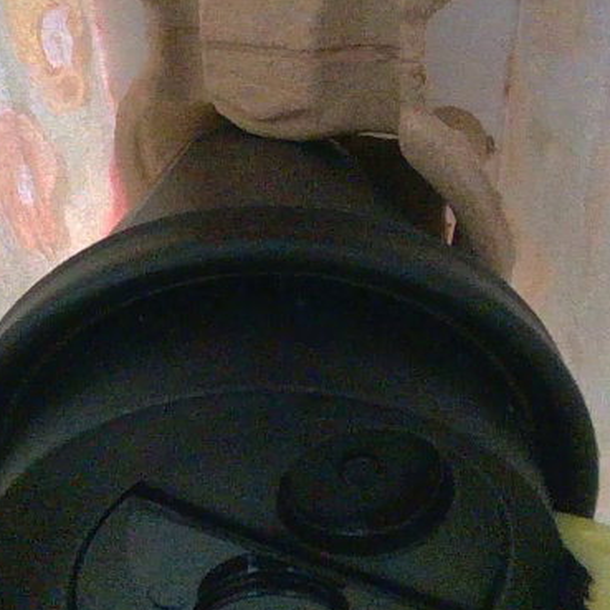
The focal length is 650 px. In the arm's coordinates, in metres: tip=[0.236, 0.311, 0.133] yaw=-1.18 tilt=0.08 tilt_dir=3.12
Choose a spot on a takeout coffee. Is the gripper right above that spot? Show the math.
Takeout coffee: pixel (268, 468)
Going straight down, the gripper lands at: (270, 547)
Offset right in the image ≈ 0.000 m
Offset up in the image ≈ 0.027 m
Image right, in the arm's axes = (cos(yaw), sin(yaw)) = (cos(-1.18), sin(-1.18)) = (0.381, -0.925)
Image up, in the arm's axes = (-sin(yaw), cos(yaw)) = (0.925, 0.381)
Move = offset right × image right + offset up × image up = 0.000 × (0.381, -0.925) + 0.027 × (0.925, 0.381) = (0.025, 0.010) m
Goal = tip + move = (0.236, 0.311) + (0.025, 0.010) = (0.261, 0.321) m
Length of the move = √(0.025² + 0.010²) = 0.027 m
Lined up (within 0.02 m)? 0.027 ≥ 0.02, so no
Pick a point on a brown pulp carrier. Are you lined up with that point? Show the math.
Brown pulp carrier: pixel (309, 12)
Going straight down, the gripper lands at: (270, 547)
Offset right in the image ≈ 0.006 m
Offset up in the image ≈ 0.065 m
Image right, in the arm's axes = (cos(yaw), sin(yaw)) = (cos(-1.18), sin(-1.18)) = (0.381, -0.925)
Image up, in the arm's axes = (-sin(yaw), cos(yaw)) = (0.925, 0.381)
Move = offset right × image right + offset up × image up = 0.006 × (0.381, -0.925) + 0.065 × (0.925, 0.381) = (0.062, 0.019) m
Goal = tip + move = (0.236, 0.311) + (0.062, 0.019) = (0.298, 0.330) m
Length of the move = √(0.062² + 0.019²) = 0.065 m
Lined up (within 0.02 m)? 0.065 ≥ 0.02, so no
